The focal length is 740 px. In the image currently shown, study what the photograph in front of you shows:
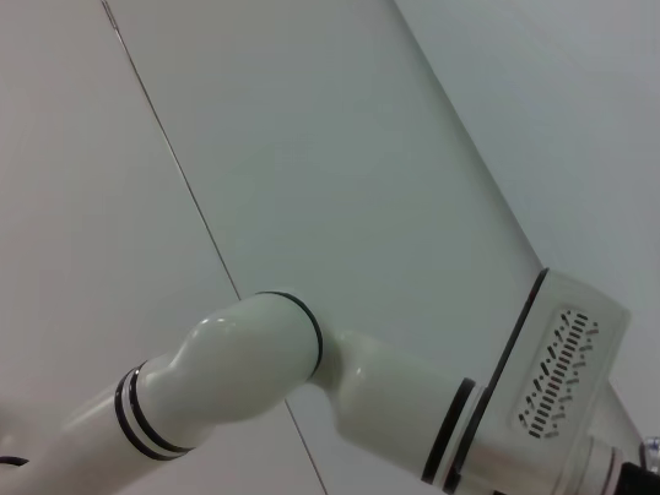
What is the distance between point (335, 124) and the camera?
1.05 m

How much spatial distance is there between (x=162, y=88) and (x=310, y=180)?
0.777 feet

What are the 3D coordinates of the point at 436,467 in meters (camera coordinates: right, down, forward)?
(0.057, 0.118, 0.398)

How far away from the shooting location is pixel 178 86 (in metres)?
1.03

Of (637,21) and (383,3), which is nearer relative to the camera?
(637,21)

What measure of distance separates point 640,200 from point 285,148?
1.533 ft

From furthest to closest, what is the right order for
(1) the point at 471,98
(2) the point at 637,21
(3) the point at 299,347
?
(1) the point at 471,98, (2) the point at 637,21, (3) the point at 299,347

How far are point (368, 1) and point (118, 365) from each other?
62.6 centimetres

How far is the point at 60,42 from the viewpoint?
1.03 metres

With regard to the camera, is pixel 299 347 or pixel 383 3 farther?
pixel 383 3

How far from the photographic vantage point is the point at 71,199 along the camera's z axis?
97.3 centimetres

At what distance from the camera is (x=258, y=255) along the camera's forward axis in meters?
0.99

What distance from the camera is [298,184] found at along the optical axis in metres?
1.02

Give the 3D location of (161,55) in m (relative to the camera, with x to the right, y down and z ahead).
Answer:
(-0.232, -0.265, 1.042)

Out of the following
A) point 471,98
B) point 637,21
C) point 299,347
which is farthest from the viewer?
point 471,98

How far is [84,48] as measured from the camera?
40.53 inches

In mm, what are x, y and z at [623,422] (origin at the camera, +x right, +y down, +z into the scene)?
(396, 236, 991)

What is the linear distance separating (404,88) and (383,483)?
0.55 m

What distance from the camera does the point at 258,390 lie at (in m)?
0.41

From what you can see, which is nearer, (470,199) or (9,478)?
(9,478)

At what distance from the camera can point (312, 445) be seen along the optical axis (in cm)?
93.3

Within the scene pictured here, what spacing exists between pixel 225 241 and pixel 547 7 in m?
0.49

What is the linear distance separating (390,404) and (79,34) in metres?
0.82
